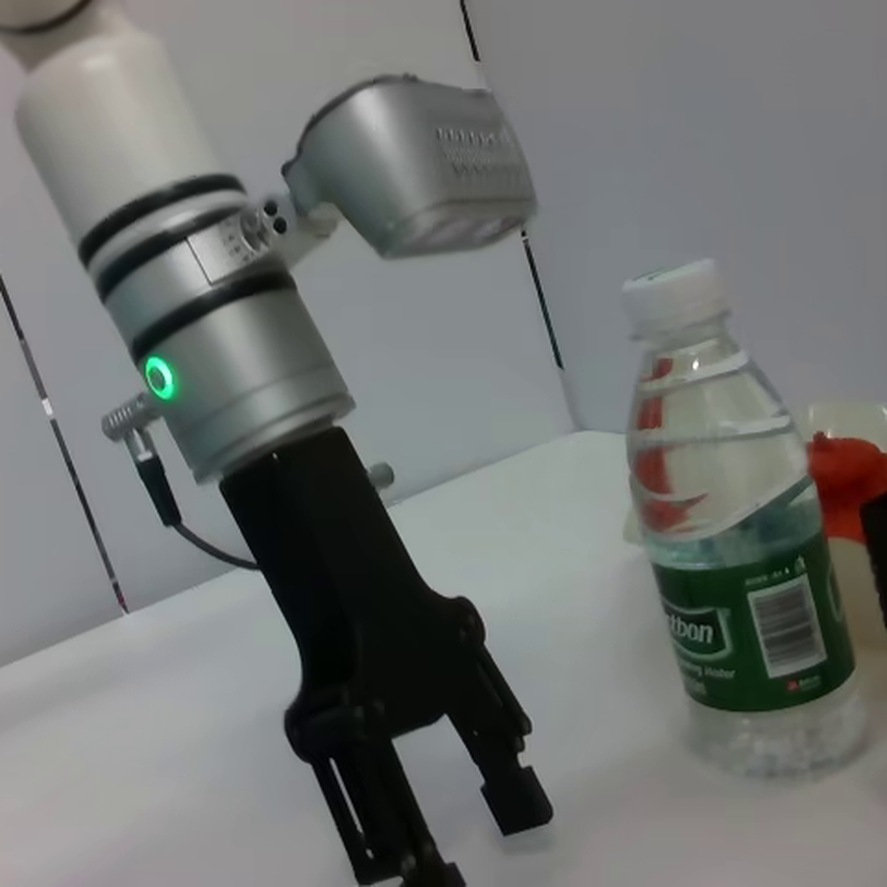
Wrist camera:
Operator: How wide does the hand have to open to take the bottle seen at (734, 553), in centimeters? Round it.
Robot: 6cm
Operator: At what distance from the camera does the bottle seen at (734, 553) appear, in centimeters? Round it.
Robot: 37cm
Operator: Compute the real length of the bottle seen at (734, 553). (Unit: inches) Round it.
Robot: 7in
